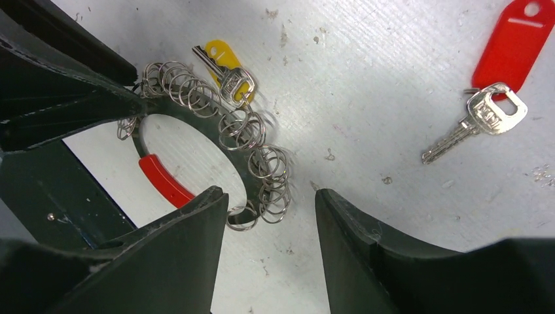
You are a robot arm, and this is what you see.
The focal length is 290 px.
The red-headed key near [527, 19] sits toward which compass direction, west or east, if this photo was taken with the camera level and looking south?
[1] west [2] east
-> 1
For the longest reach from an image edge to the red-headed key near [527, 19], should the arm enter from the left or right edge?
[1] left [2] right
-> 1
